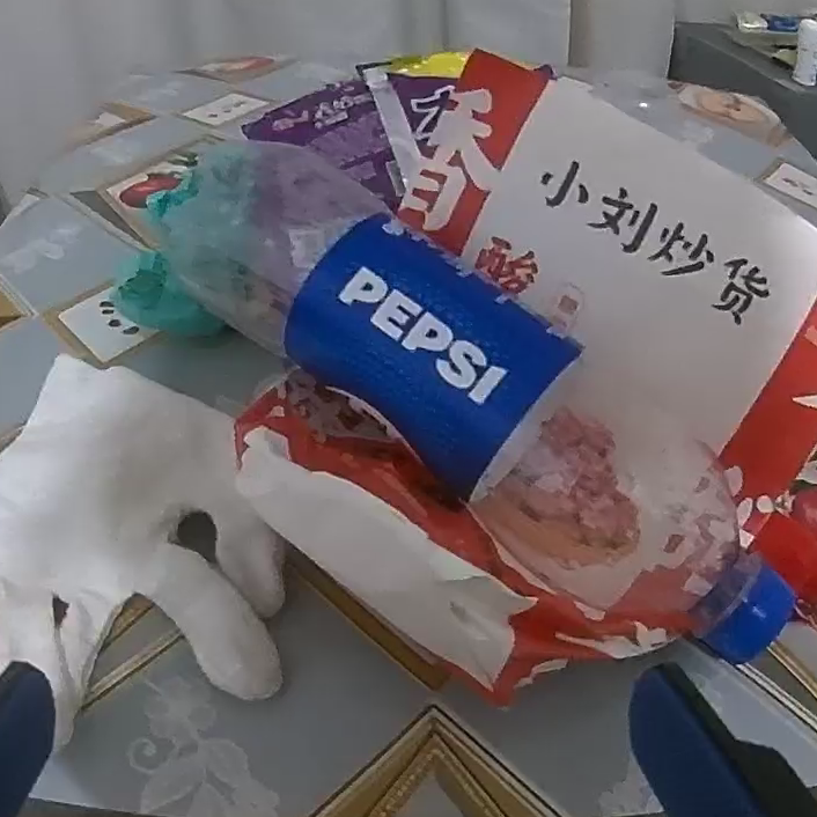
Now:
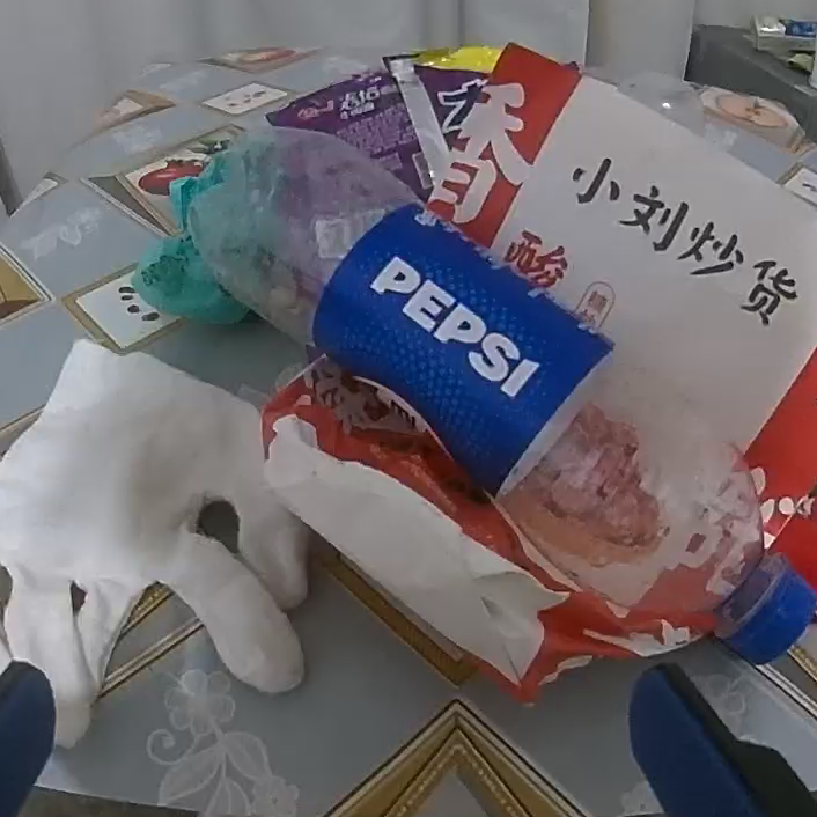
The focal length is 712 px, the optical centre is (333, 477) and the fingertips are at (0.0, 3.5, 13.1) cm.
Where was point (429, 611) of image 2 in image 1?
[400, 617]
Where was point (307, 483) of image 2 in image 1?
[275, 493]
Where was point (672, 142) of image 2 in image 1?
[641, 143]
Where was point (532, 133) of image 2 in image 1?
[500, 139]
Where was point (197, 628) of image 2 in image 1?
[177, 638]
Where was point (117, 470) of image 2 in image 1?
[95, 483]
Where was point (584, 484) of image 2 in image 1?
[559, 487]
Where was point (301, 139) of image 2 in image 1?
[272, 151]
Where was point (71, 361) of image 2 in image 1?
[52, 376]
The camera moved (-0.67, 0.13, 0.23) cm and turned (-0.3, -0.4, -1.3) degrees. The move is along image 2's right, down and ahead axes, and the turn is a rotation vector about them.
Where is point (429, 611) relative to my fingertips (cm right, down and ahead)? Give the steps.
Same point in image 1: (400, 617)
Lens distortion: small
Corrected for the turn = (400, 617) rotated by (0.3, 0.4, 1.3) degrees = (402, 615)
Disparity in x = 402 − 429 = -27 px
Pixels from centre = 402 − 333 = 69 px
Depth = (focal length × move right − pixels from centre × move ahead) ÷ disparity = (712 × (-0.67) − 69 × 0.23) ÷ (-27) = (-477.04 − 15.87) ÷ (-27) = -492.91 ÷ (-27) = 18.3 cm
Right of the camera = (x − centre x) × depth ÷ focal length = (429 − 333) × 18.3 ÷ 712 = 2.5 cm
Down from the camera = (y − centre y) × depth ÷ focal length = (611 − 477) × 18.3 ÷ 712 = 3.4 cm
From the fingertips = (right, down, depth) − fingertips = (2.5, 3.4, 18.3) − (0.0, 3.5, 13.1) = (2.5, -0.1, 5.2) cm
Between the fingers? no
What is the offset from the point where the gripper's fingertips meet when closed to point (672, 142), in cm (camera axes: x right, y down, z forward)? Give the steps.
Same point in image 1: (641, 143)
Lens distortion: too large to triangulate
Estimated depth ≈ 19.0 cm
Right of the camera ≈ 10.8 cm
Down from the camera ≈ -10.7 cm
From the fingertips = (right, down, depth) − fingertips = (10.8, -10.7, 19.0) − (0.0, 3.5, 13.1) = (10.8, -14.2, 5.9) cm
Between the fingers? no
